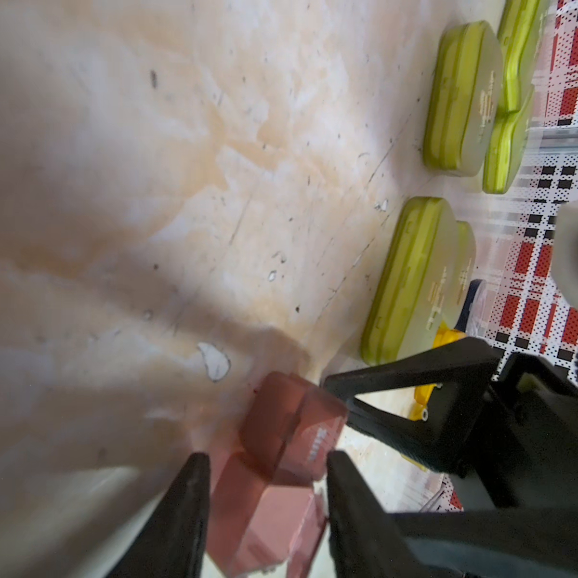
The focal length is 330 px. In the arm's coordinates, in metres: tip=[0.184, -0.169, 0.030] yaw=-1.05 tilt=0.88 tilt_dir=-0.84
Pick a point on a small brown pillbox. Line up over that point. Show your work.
Small brown pillbox: at (283, 434)
Spot straight below the gripper: (219, 434)
Offset right in the picture: about 0.012 m
Offset up in the picture: about 0.002 m
Picture right, in the arm's axes = (cos(yaw), sin(yaw)) = (cos(-1.05), sin(-1.05)) = (0.498, -0.867)
Picture up, in the arm's axes = (-sin(yaw), cos(yaw)) = (0.867, 0.498)
Move = offset right * picture right + offset up * picture up = 0.012 * (0.498, -0.867) + 0.002 * (0.867, 0.498) = (0.008, -0.009) m
New position = tip + move = (0.184, -0.169) + (0.008, -0.009) = (0.192, -0.178) m
Distance to move = sqrt(0.008^2 + (-0.009)^2) = 0.012 m
Already lined up (within 0.02 m)? 0.012 < 0.02, so yes
